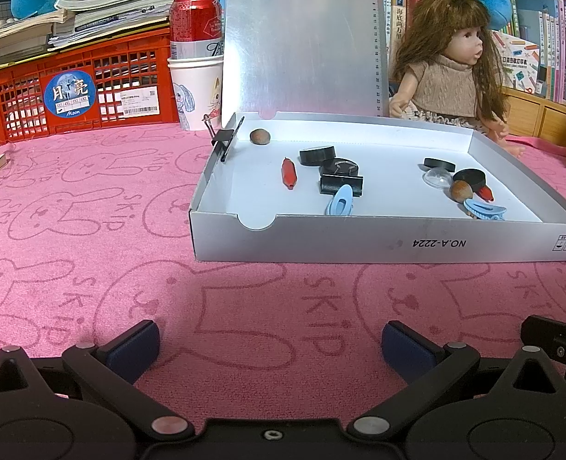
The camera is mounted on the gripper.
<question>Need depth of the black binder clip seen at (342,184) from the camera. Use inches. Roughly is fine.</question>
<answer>11 in</answer>
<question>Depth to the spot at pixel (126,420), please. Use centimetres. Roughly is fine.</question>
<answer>6 cm</answer>
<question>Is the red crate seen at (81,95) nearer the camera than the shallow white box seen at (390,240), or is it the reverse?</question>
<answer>The shallow white box</answer>
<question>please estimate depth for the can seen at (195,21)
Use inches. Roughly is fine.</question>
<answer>14 in</answer>
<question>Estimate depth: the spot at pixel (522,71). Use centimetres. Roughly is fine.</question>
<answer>46 cm</answer>
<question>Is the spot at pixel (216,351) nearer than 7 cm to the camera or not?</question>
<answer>No</answer>
